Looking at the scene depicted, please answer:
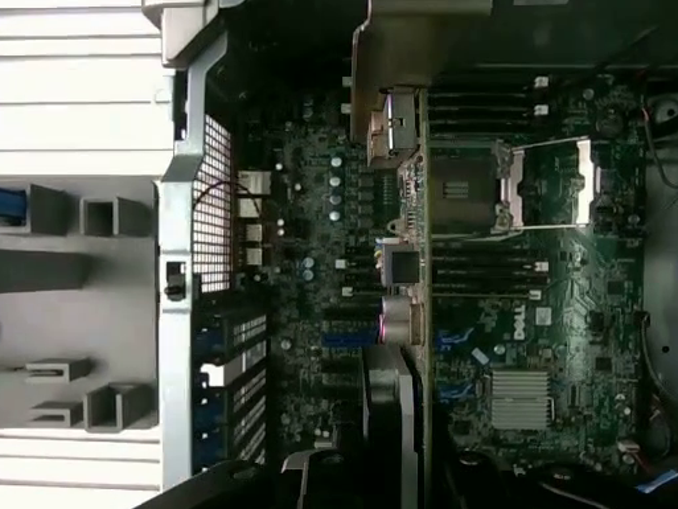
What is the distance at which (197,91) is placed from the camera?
27.7 centimetres

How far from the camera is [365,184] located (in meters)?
0.395

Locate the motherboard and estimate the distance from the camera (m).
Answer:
[562,303], 0.384 m

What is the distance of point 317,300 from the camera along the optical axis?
0.403m

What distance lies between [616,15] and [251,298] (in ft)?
0.958

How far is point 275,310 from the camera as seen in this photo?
0.407 m

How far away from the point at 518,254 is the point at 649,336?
0.403 feet

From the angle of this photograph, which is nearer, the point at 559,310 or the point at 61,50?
the point at 559,310

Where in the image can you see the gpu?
(403, 263)

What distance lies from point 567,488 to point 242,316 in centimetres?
25.7

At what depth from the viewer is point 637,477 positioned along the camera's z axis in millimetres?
374

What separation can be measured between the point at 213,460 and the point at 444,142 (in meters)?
0.272

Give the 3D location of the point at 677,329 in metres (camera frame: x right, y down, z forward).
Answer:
(0.263, 0.059, 0.388)

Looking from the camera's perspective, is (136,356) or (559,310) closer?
(559,310)

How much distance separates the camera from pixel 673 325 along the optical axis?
0.389 m

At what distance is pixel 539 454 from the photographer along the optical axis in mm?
386

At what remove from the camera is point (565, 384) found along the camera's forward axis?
38.3 centimetres

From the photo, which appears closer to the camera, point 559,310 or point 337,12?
point 337,12

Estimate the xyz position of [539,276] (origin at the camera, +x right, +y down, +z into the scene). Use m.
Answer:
(0.149, 0.017, 0.378)
